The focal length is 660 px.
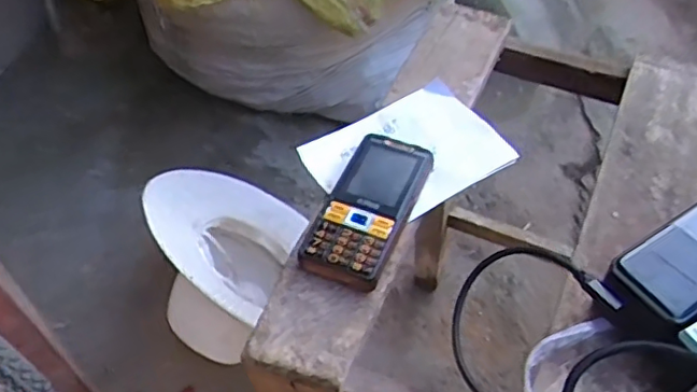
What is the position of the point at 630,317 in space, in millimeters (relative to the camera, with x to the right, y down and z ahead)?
(167, 71, 391)

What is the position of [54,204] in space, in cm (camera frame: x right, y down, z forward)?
(-48.4, 1.3, 109.0)

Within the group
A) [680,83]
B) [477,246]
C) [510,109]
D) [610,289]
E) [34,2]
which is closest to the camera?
[610,289]

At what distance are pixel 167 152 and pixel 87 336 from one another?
34.9 centimetres

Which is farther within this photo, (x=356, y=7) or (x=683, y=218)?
(x=356, y=7)

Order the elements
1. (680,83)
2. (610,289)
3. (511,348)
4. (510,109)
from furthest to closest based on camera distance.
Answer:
(510,109), (511,348), (680,83), (610,289)

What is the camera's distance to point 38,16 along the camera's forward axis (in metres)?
1.285

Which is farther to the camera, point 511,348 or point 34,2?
point 34,2

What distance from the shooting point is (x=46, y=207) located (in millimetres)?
1088

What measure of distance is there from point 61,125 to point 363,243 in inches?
36.98

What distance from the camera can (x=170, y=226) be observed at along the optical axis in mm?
767

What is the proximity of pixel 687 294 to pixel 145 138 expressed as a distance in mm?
968

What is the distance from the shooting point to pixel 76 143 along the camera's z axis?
1.177 meters

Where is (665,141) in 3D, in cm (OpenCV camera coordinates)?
(24.0, -4.1, 50.2)

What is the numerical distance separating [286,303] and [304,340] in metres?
0.030

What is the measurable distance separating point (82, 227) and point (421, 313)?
0.546 m

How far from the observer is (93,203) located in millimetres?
1068

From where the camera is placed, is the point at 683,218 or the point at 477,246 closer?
the point at 683,218

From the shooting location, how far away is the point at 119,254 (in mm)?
991

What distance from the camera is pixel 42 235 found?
104.8 centimetres

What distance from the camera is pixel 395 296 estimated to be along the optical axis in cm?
94.8

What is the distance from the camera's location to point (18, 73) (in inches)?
50.50

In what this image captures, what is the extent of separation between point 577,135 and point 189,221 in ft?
2.112
